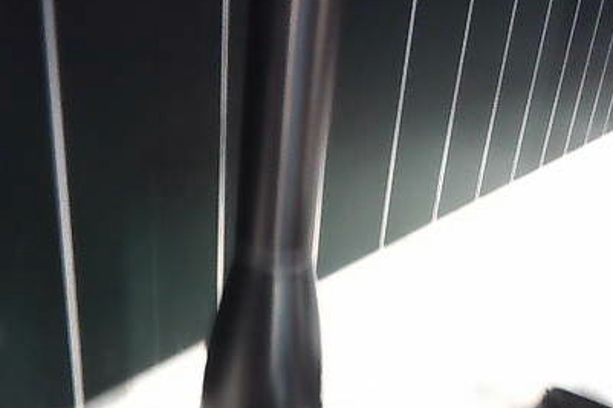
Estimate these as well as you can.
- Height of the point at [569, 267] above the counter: 0.0 cm
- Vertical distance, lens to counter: 22.8 cm
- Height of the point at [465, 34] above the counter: 18.7 cm
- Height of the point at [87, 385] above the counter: 7.1 cm
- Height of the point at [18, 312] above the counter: 11.1 cm
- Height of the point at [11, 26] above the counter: 19.9 cm
